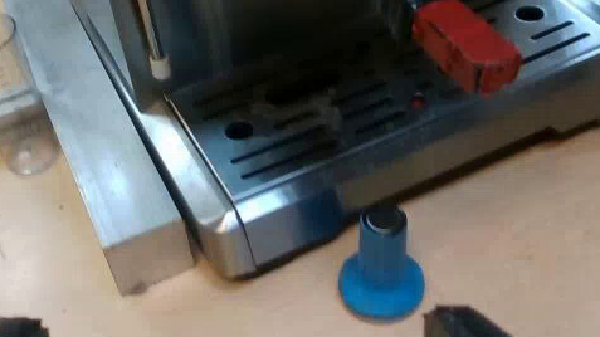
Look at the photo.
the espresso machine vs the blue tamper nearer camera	the blue tamper
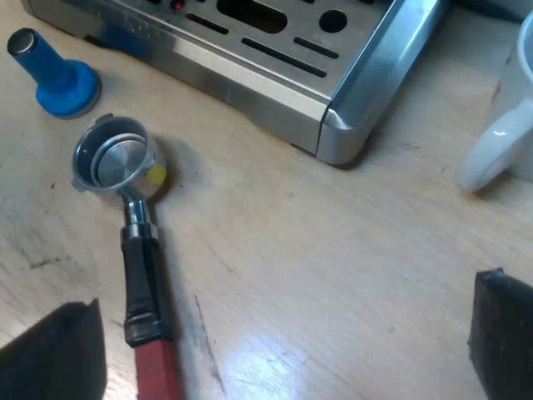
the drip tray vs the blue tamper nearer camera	the drip tray
